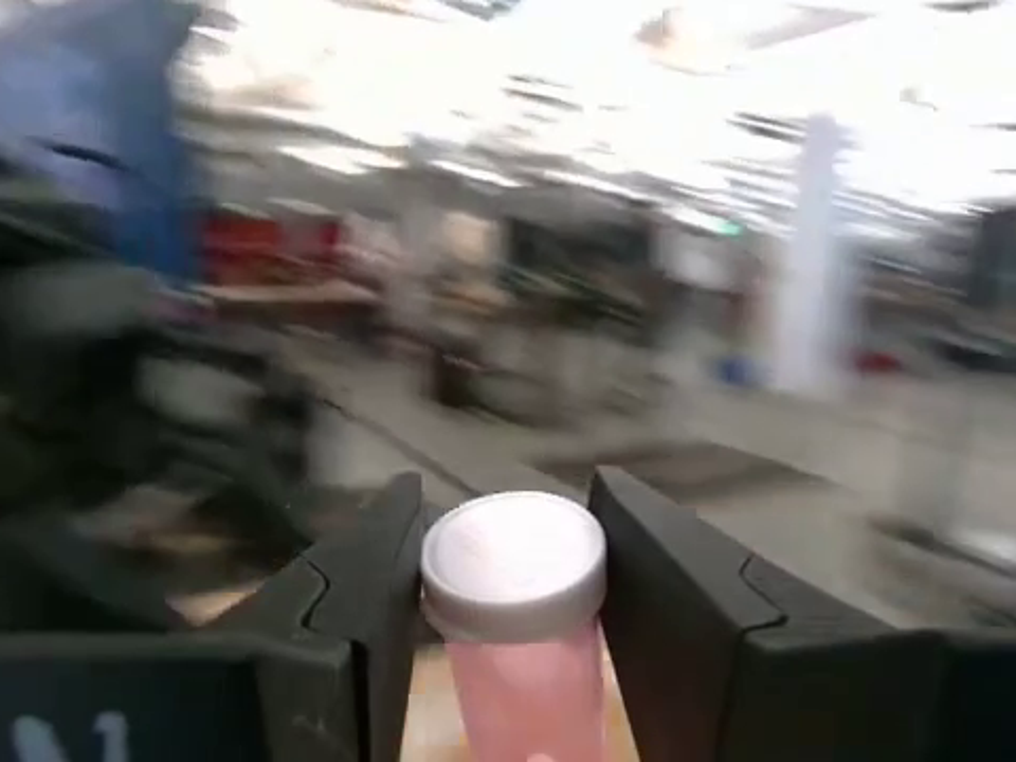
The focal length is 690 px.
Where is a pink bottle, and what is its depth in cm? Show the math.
Pixel: (513, 557)
Opposite edges: (437, 626), (597, 626)
Apparent size = 597 - 437 = 160 px
Physical size ~ 2.2 cm
Depth = focal length * physical size / apparent size = 690 * 2.2 / 160 = 9.5 cm
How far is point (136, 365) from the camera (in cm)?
24.1
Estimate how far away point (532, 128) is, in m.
4.615
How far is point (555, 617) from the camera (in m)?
0.089
